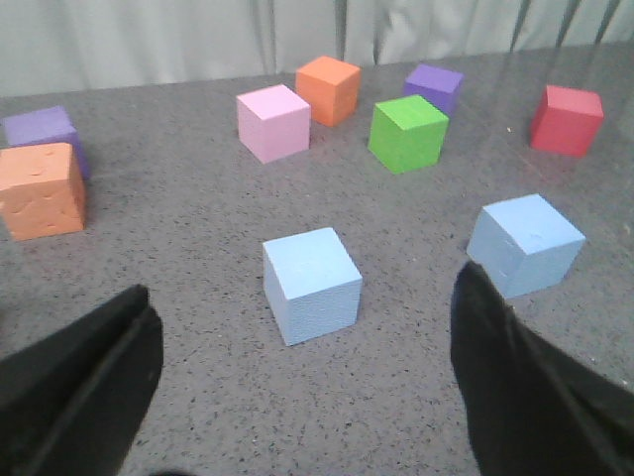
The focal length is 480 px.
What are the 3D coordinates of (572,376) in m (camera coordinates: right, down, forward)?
(0.039, 0.024, 0.075)

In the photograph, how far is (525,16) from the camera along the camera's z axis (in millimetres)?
812

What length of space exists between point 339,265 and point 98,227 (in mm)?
248

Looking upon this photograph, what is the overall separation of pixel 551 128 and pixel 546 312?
0.879 feet

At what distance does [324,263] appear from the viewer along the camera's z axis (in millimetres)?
365

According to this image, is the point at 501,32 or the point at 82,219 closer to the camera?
the point at 82,219

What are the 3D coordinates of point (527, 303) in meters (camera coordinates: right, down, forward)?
(0.180, 0.076, 0.421)

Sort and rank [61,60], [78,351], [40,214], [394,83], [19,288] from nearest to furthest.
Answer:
[78,351], [19,288], [40,214], [61,60], [394,83]

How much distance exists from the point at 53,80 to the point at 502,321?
2.318ft

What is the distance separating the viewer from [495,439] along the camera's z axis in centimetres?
9.0

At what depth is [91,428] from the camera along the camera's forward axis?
77mm

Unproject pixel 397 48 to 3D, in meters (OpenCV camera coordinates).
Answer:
(0.126, -0.265, 0.770)

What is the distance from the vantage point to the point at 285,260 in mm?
366

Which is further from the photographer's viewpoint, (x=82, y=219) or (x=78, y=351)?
(x=82, y=219)

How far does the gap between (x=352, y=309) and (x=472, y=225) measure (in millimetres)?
183

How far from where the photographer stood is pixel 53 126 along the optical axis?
0.481m

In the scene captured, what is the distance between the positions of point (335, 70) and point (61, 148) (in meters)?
0.323

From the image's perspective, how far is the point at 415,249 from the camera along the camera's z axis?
464 mm

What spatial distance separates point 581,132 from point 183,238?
1.539 ft

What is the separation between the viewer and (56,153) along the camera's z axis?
0.446 meters

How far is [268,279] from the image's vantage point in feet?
1.266

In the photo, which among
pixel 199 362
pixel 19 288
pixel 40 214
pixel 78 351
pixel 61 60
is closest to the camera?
pixel 78 351

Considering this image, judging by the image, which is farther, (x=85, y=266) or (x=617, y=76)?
(x=617, y=76)
